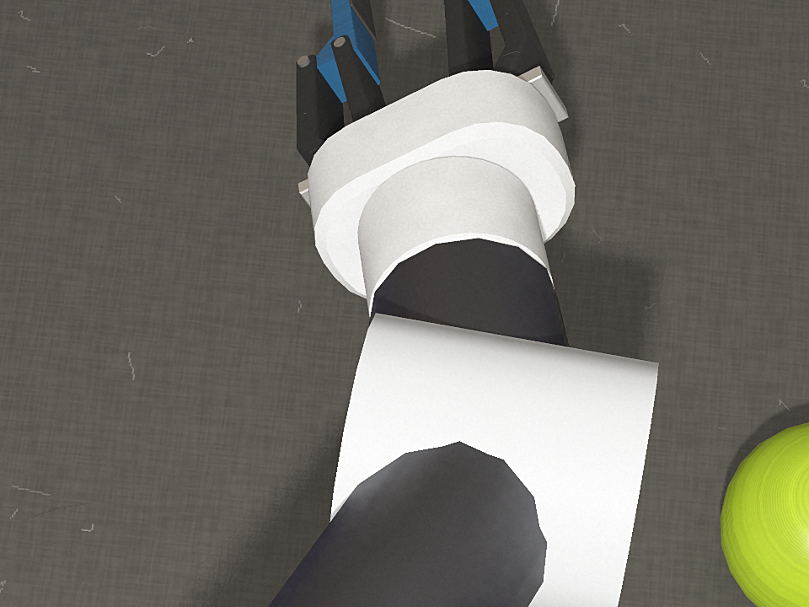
please estimate depth for the spot at [484, 568]

About 68.5 centimeters from the camera.

Estimate the true distance between the spot at [484, 568] and the spot at [467, 62].

Straight line: 23.6 centimeters.

Could you estimate how far the spot at [438, 160] is from the camera?

About 81.1 centimeters from the camera.

